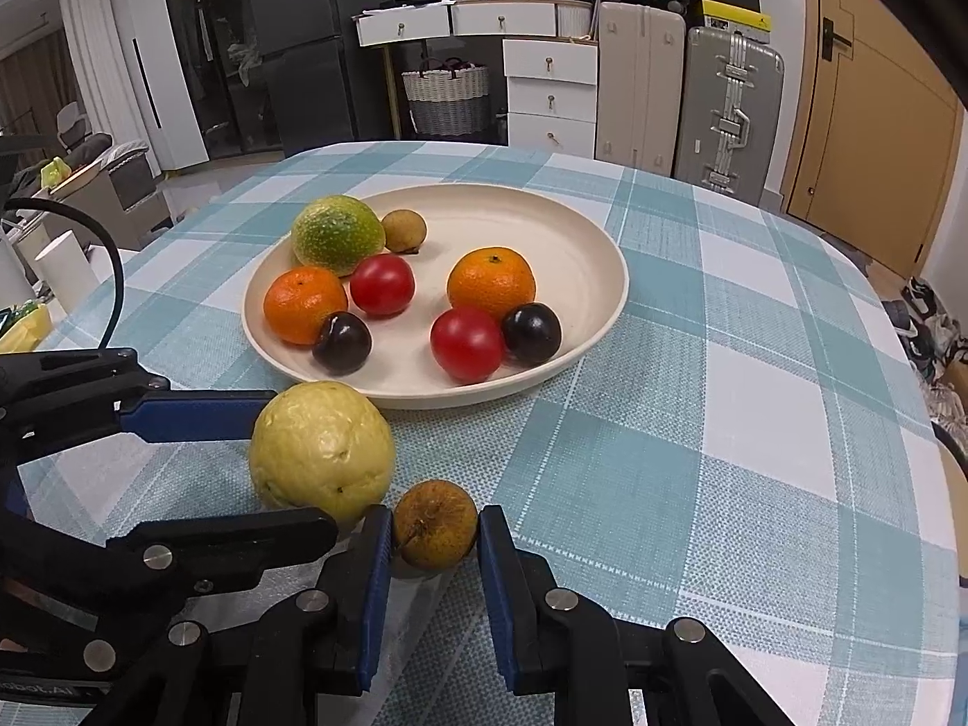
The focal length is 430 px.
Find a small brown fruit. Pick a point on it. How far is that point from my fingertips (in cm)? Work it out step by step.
Where the fingertips would meet: at (437, 534), depth: about 12.9 cm
Small brown fruit: at (436, 523), depth: about 11.4 cm
Forward = object depth - fingertip depth = 11.4 - 12.9 = -1.5 cm
Right of the fingertips: about 0.0 cm
Down from the fingertips: about -0.7 cm
Straight-line distance = sqrt(forward^2 + right^2 + down^2) = sqrt((-1.5)^2 + 0.0^2 + (-0.7)^2) = 1.7 cm
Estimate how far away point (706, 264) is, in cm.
23.8
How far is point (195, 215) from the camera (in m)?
0.389
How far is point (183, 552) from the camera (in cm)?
9.0
